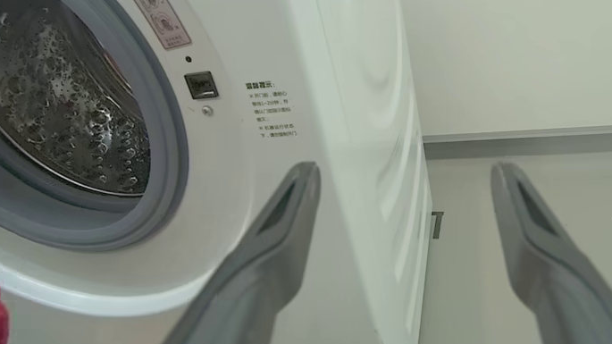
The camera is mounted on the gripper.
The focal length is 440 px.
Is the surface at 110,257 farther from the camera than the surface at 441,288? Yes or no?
No

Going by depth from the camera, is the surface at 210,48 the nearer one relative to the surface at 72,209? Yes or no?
Yes

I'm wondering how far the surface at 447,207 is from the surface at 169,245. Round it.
54 centimetres

